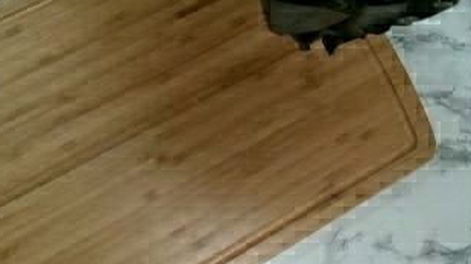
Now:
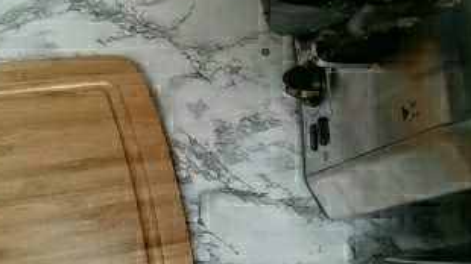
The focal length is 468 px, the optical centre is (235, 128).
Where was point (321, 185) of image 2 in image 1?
out of view
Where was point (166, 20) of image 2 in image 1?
out of view
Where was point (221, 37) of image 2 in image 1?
out of view
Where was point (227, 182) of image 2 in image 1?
out of view
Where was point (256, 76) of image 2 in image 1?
out of view
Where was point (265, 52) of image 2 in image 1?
out of view
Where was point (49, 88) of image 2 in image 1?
out of view
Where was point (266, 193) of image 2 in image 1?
out of view
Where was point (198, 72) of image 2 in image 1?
out of view
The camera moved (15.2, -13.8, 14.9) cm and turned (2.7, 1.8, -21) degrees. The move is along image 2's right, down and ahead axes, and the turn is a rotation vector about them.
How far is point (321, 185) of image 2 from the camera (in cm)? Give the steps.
In image 1: out of view, so can't triangulate
Depth ≈ 27.0 cm
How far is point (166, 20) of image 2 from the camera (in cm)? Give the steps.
In image 1: out of view, so can't triangulate
Depth ≈ 32.5 cm
